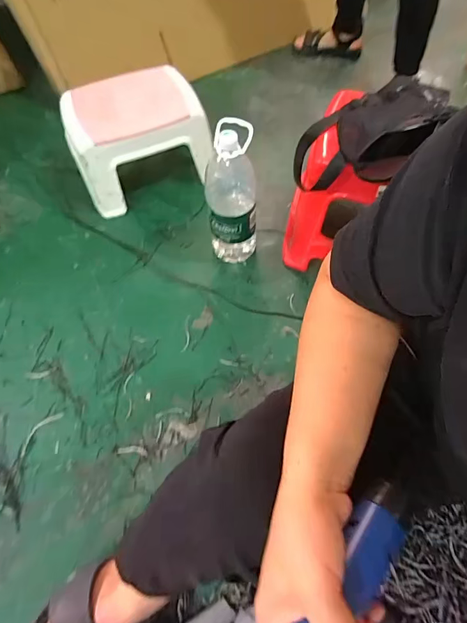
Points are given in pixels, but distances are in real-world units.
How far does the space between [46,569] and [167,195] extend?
771 millimetres

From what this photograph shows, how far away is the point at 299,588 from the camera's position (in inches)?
9.68

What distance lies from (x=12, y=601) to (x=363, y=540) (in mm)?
655

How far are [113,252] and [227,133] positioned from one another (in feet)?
1.407

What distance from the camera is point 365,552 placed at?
27.0 centimetres

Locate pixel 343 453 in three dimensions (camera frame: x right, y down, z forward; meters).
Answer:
(0.086, 0.107, 0.299)

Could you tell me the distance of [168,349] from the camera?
817 millimetres

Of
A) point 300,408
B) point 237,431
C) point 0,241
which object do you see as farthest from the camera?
point 0,241

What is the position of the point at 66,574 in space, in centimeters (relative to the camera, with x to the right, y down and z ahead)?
(-25.7, 40.8, 68.6)

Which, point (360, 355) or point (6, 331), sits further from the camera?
point (6, 331)

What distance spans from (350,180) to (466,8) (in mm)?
1328

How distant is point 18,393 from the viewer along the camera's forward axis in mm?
805

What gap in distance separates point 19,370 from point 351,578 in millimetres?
750

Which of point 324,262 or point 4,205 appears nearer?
point 324,262

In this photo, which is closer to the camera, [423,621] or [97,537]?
[423,621]

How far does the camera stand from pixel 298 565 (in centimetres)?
24.8

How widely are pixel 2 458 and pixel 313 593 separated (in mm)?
693

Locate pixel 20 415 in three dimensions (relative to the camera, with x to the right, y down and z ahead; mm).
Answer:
(-386, 184, 786)

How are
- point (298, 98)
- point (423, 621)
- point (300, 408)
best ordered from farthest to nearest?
point (298, 98), point (423, 621), point (300, 408)

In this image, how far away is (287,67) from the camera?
3.778 feet

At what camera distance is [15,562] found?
700mm

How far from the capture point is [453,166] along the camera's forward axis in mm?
180

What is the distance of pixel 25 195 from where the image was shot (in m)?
0.993
